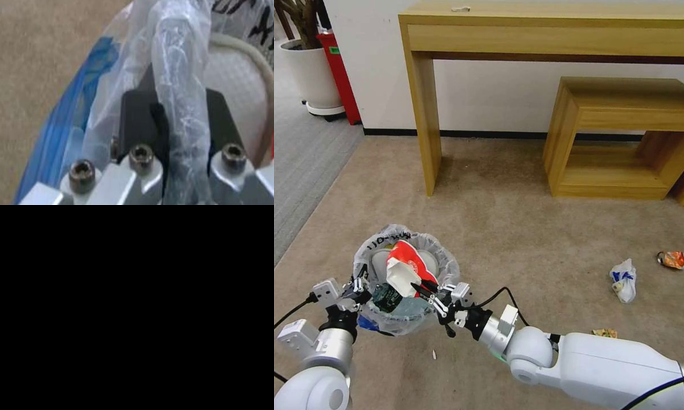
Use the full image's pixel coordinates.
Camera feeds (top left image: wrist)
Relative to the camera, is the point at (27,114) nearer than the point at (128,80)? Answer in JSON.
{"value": false}
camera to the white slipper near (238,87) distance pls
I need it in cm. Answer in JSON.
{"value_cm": 15.7}
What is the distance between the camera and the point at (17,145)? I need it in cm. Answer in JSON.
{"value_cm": 49.5}
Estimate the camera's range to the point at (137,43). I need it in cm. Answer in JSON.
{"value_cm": 12.4}
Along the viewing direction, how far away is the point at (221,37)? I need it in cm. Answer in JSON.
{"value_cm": 15.4}
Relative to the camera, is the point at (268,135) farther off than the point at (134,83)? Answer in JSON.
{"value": true}
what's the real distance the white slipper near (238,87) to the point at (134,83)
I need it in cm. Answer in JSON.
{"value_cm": 6.7}
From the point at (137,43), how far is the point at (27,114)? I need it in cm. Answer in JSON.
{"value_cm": 45.8}
